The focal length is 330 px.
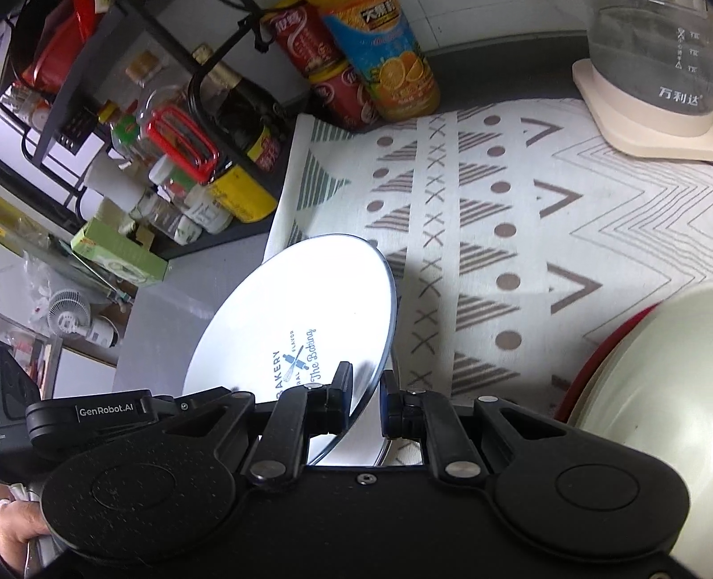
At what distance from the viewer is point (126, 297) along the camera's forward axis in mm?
1164

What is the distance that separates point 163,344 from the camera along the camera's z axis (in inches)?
15.86

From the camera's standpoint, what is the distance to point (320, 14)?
23.5 cm

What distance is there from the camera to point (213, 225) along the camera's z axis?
40.2 cm

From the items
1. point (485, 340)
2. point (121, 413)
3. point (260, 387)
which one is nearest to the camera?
point (121, 413)

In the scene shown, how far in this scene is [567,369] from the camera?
180mm

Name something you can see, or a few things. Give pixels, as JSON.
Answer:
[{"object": "cream bowl", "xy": [659, 379]}]

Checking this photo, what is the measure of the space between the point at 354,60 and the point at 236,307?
10.58 inches

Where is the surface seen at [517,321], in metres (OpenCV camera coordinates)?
(0.102, 0.019, 0.208)

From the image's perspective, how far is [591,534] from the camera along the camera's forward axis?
0.106 feet

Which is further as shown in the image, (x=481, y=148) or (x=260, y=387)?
(x=481, y=148)

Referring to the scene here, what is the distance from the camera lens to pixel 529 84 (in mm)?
279

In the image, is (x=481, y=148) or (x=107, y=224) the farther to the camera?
(x=107, y=224)

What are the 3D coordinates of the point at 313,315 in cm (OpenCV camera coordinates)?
(-3.1, 1.3, 19.3)

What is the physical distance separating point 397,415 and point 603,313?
6.85 inches

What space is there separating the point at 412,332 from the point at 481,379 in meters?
0.06

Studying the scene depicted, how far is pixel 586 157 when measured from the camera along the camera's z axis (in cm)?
22.5

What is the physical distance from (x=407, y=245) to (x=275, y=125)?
0.21m
